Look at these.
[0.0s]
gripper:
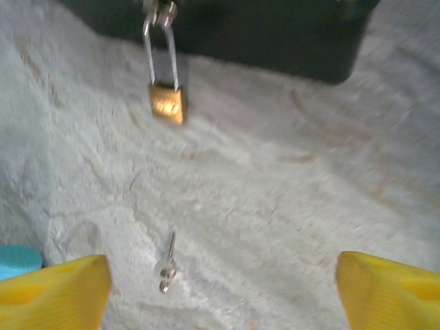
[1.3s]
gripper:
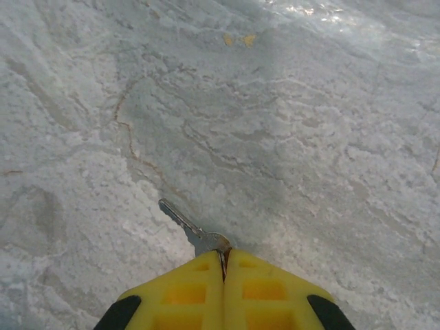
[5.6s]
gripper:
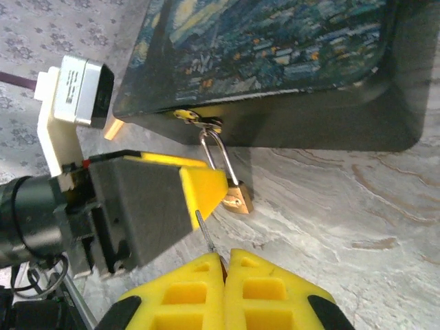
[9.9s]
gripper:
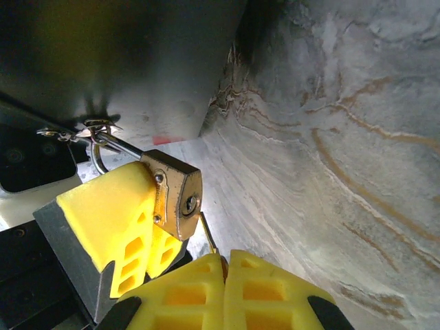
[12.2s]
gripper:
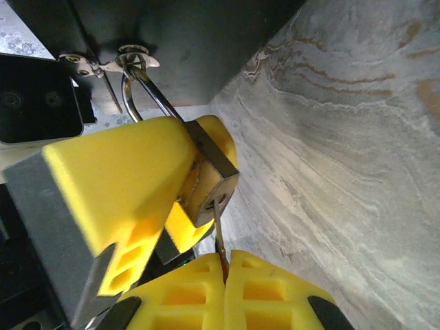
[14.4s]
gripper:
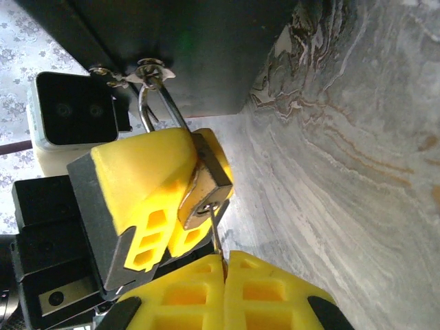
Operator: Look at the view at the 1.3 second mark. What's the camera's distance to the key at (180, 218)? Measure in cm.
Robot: approximately 10.0 centimetres
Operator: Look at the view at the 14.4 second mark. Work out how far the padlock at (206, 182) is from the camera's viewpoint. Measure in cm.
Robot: approximately 9.3 centimetres
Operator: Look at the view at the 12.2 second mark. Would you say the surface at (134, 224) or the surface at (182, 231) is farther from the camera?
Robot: the surface at (182, 231)
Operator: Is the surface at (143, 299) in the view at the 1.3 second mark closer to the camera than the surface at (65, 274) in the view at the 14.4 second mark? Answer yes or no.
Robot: yes
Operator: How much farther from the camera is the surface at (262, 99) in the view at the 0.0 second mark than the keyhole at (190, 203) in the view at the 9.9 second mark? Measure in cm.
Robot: 9.3 centimetres
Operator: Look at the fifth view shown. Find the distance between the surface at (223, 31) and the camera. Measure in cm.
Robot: approximately 10.3 centimetres
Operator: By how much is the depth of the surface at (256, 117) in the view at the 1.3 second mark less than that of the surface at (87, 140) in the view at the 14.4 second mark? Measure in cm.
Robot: 6.3 centimetres
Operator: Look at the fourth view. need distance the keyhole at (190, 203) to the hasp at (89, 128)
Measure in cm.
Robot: approximately 7.1 centimetres
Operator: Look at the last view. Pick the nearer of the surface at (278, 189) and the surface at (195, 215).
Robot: the surface at (195, 215)
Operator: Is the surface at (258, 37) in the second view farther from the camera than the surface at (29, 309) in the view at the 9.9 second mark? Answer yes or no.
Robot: no
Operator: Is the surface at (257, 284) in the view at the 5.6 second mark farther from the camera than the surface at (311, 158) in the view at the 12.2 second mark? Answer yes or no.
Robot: no
